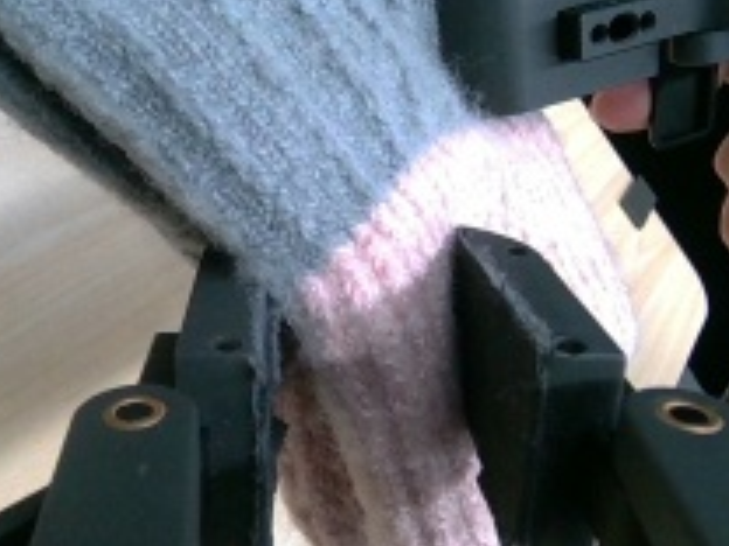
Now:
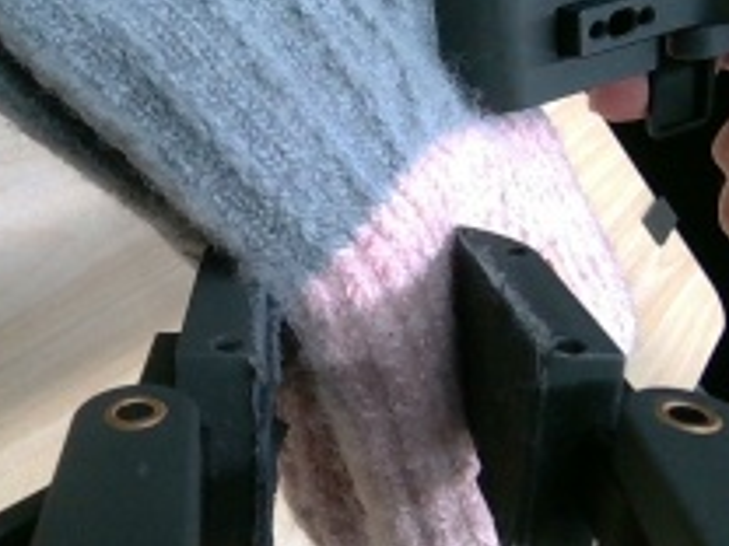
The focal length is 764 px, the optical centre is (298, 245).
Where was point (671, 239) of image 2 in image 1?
[650, 223]
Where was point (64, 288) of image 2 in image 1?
out of view
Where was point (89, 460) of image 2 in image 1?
on the gripper
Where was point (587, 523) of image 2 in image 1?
on the gripper
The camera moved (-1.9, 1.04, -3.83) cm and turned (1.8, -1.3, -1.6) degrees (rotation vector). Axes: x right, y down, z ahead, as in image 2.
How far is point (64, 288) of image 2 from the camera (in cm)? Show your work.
Match in image 1: out of view, so can't triangulate
Depth ≈ 23.7 cm
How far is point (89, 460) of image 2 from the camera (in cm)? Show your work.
Match in image 1: it moves with the camera, so can't triangulate
Depth ≈ 6.1 cm
